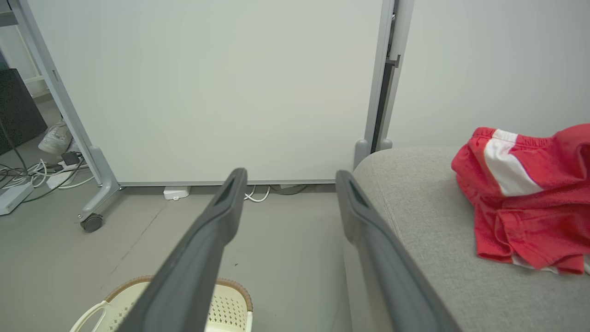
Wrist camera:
Range to pixel (59, 235)?

About 73.1 cm.

From where the camera stands, is pixel (334, 21) or pixel (198, 172) closer?

Pixel (334, 21) is nearer the lens.

What is the distance between the camera and pixel (368, 55)?

Roughly 60.1 cm.

